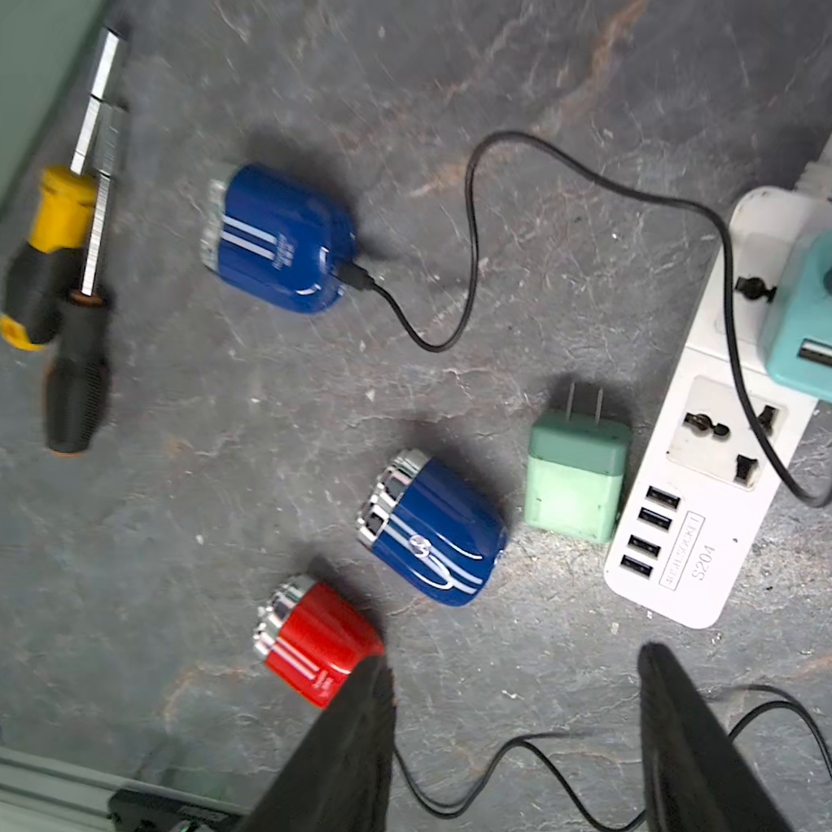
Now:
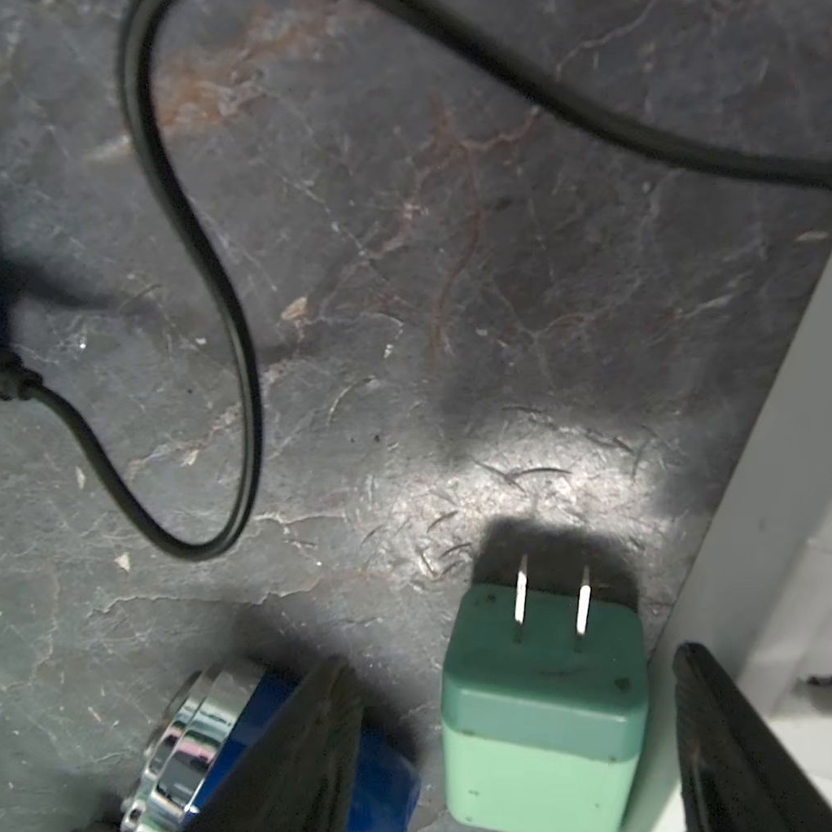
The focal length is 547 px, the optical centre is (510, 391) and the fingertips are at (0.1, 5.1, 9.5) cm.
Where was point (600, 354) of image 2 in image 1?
[616, 288]
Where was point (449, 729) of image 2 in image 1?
[531, 457]
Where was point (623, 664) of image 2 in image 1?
[616, 432]
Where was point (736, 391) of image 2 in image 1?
[677, 308]
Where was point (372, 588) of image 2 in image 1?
[496, 414]
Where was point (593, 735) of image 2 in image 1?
[600, 460]
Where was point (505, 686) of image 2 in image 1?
[560, 433]
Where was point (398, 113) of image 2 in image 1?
[538, 182]
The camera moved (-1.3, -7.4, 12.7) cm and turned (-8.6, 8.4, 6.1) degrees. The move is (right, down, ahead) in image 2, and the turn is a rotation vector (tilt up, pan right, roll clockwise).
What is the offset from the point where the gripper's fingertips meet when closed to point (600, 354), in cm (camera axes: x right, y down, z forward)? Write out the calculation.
Match in image 1: (616, 288)
Lens distortion: small, but non-square pixels can throw off triangulation
Estimated depth: about 10.8 cm
Right of the camera = (x - centre x) * depth / focal length = (600 - 510) * 10.8 / 547 = 1.8 cm
Down from the camera = (y - centre y) * depth / focal length = (354 - 391) * 10.8 / 547 = -0.7 cm
From the fingertips = (right, down, depth) - fingertips = (1.8, -0.7, 10.8) - (0.1, 5.1, 9.5) = (1.7, -5.8, 1.3) cm
Between the fingers? no
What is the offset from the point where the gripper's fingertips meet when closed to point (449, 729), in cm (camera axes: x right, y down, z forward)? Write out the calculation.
Match in image 1: (531, 457)
Lens distortion: small
With the camera's turn undone = (531, 457) rotated by (8.6, -8.4, -6.1) degrees = (453, 376)
Parallax in y = 376 - 729 = -353 px
Pixels from centre = 376 - 391 = -15 px
Depth = (focal length * move down - pixels from centre * move ahead) / parallax = (547 * (-7.4) - (-15) * 12.7) / (-353) = (-4047.8 - (-190.5)) / (-353) = -3857.3 / (-353) = 10.9 cm
Right of the camera: about -1.2 cm
Down from the camera: about 6.3 cm
From the fingertips = (right, down, depth) - fingertips = (-1.2, 6.3, 10.9) - (0.1, 5.1, 9.5) = (-1.3, 1.2, 1.4) cm
Between the fingers? maybe
